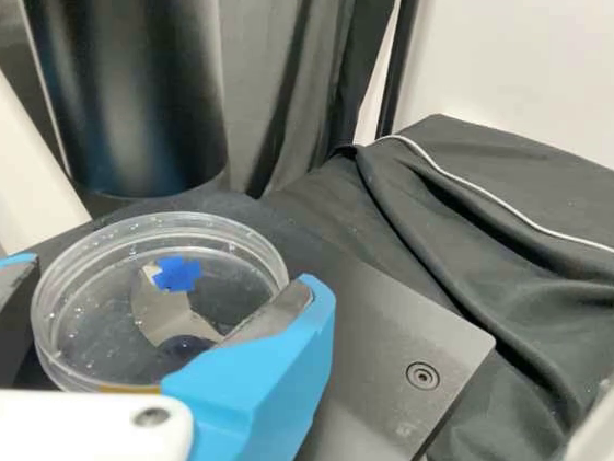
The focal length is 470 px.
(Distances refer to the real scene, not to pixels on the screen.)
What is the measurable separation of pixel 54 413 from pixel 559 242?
48.3cm

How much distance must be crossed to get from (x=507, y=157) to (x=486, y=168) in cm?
3.5

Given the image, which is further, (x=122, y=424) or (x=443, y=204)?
(x=443, y=204)

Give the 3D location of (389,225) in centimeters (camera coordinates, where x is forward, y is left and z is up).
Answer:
(51.0, -8.8, 0.6)

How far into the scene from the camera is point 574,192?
1.724 feet

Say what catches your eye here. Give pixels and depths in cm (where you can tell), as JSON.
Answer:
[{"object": "dark stage plate", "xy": [375, 353], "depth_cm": 17.2}, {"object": "clear round petri dish", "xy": [96, 326]}]

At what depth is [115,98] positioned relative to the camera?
4.02 inches

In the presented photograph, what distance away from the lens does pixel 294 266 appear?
0.199 m

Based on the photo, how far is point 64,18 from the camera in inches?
3.67

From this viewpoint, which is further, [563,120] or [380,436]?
[563,120]

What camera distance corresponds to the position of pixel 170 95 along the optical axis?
10.6 cm

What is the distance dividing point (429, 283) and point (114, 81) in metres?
0.392

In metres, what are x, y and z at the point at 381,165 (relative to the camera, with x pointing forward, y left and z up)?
(0.569, -0.089, 0.077)

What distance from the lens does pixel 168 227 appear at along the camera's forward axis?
15.6cm

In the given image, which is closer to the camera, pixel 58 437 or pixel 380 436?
pixel 58 437

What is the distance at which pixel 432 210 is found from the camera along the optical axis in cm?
51.2

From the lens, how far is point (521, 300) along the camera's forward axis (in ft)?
1.378
